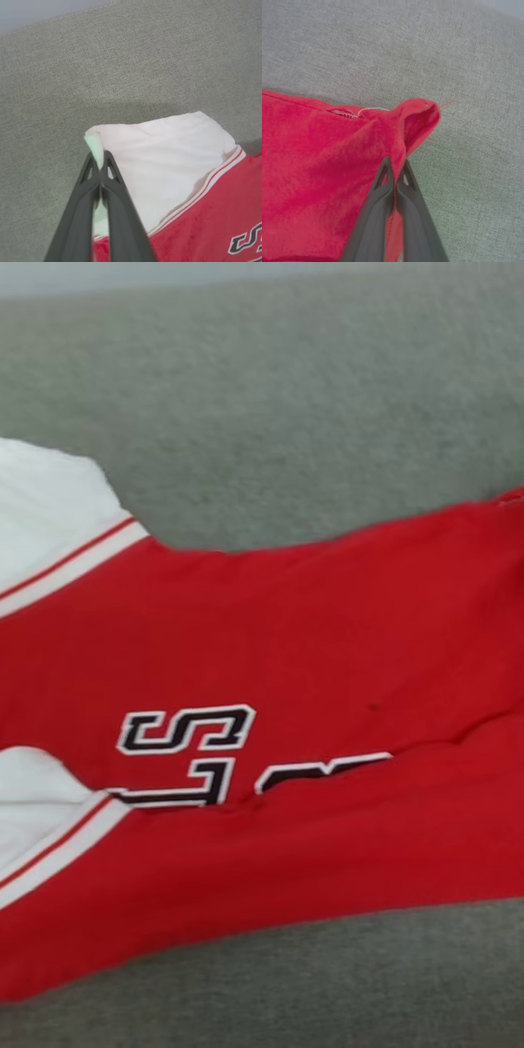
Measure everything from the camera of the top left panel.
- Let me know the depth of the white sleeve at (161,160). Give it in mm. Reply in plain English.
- Estimated at 199 mm.
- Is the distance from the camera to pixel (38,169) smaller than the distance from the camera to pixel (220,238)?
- yes
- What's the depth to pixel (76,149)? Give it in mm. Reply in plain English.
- Looks like 201 mm.
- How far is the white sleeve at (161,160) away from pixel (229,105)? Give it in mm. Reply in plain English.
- Best guess: 121 mm.
